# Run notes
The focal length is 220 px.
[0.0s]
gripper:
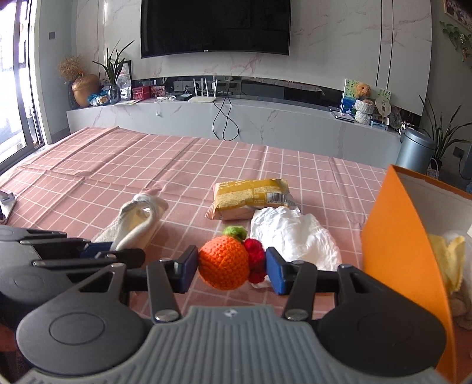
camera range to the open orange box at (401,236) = 6.0 inches
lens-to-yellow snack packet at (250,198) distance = 11.5 inches
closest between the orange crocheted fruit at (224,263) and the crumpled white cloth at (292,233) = the orange crocheted fruit
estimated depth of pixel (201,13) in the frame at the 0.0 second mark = 46.6 inches
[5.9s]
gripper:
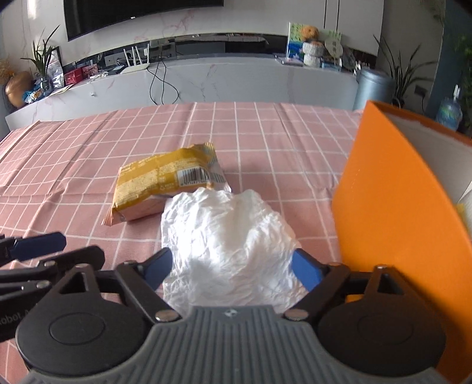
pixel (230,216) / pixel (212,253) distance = 1.4 inches
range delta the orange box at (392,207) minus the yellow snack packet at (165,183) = -3.3 inches
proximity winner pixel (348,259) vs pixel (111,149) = pixel (348,259)
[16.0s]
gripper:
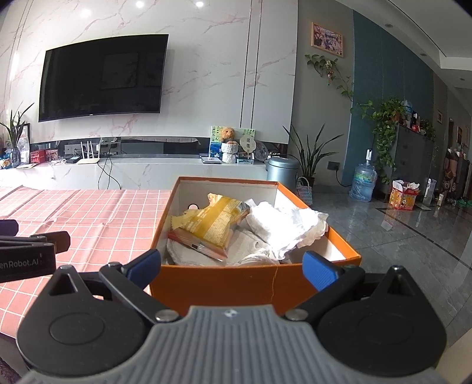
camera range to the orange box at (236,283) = 7.1 inches
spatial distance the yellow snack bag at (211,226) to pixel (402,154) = 108.6 inches
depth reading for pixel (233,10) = 57.5 inches
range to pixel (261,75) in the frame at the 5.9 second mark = 46.9 inches
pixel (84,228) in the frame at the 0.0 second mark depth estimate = 11.0 inches
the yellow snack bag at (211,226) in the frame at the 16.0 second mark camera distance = 11.4 inches
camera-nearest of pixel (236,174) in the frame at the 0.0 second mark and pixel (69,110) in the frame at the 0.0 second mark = pixel (236,174) in the frame at the 0.0 second mark
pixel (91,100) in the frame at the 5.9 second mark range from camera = 49.0 inches
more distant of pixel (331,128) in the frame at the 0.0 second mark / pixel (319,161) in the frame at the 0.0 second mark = pixel (331,128) in the frame at the 0.0 second mark
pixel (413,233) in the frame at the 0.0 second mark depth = 5.2 inches
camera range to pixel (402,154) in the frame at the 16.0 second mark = 79.9 inches
